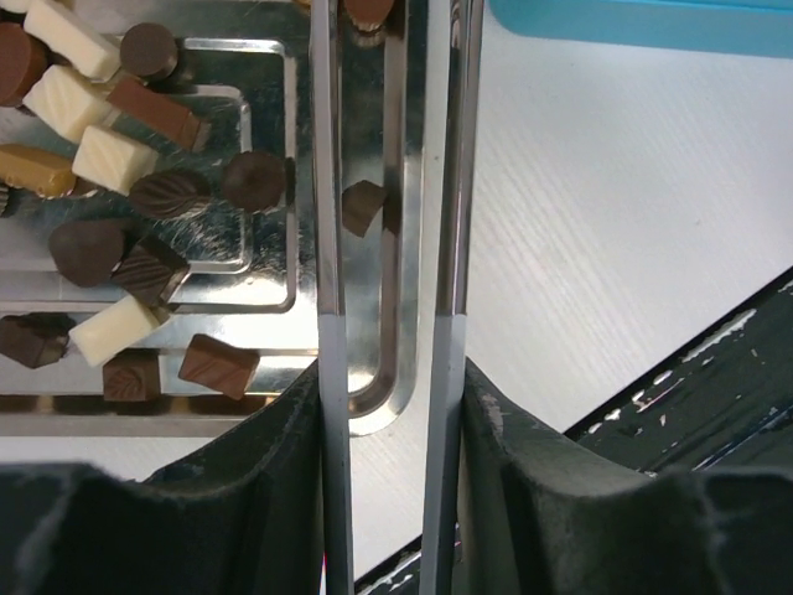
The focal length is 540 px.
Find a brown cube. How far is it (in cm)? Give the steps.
Location: (218, 366)
Opposite edges: (185, 352), (252, 377)
Size in pixels = sqrt((252 - 185)^2 + (377 - 352)^2) = 72 px
Actual size: about 3.4 cm
Depth = focal length * actual size / size in pixels = 540 * 3.4 / 72 = 25.5 cm
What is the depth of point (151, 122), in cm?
23.7
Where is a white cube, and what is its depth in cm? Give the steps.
Location: (127, 322)
Opposite edges: (79, 350), (148, 309)
Size in pixels = sqrt((148 - 79)^2 + (350 - 309)^2) = 80 px
Actual size: about 3.9 cm
Depth = focal length * actual size / size in pixels = 540 * 3.9 / 80 = 26.3 cm
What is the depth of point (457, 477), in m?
0.118
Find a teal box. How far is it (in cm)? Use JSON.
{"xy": [757, 27], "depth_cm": 23.4}
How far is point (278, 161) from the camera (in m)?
0.247
